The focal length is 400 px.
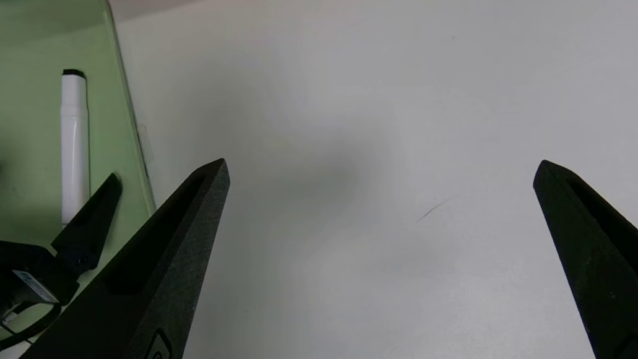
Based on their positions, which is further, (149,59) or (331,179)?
(149,59)

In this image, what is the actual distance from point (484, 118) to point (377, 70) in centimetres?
8.9

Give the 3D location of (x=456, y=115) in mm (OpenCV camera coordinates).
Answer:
(104, -48, 298)

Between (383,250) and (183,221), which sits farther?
(383,250)

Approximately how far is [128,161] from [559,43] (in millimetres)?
342

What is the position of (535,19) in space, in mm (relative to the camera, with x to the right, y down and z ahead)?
(166, -122, 298)

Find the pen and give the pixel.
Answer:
(75, 145)

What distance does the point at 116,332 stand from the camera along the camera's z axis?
67 millimetres

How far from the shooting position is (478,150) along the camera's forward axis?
0.294 m

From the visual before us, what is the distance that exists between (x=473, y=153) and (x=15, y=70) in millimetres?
363

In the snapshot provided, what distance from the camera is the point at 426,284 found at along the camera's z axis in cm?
28.9

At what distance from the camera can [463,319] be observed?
11.18 inches

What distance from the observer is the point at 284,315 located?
298 mm

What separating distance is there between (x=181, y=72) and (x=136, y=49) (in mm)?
41

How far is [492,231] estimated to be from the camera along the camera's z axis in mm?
287

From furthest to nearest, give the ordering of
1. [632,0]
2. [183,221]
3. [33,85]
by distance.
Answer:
[33,85] > [632,0] > [183,221]

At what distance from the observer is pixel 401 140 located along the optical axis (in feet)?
0.986

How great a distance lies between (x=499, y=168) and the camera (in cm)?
29.1
